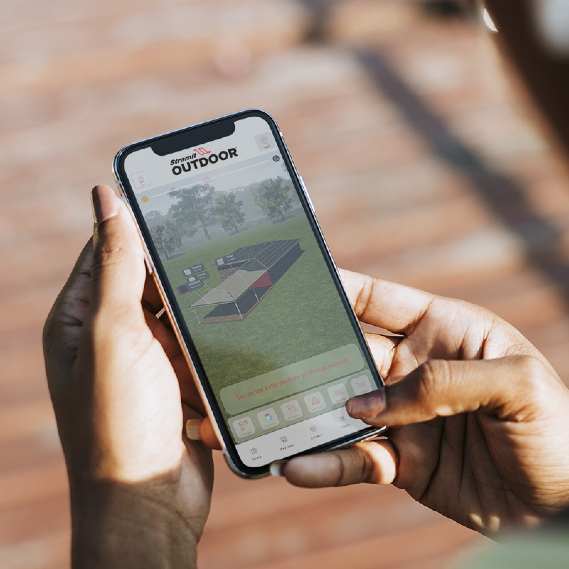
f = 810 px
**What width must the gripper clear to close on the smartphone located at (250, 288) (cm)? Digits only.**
6.7

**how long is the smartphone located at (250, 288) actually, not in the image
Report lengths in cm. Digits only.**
13.6

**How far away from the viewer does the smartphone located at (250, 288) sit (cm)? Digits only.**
32.1

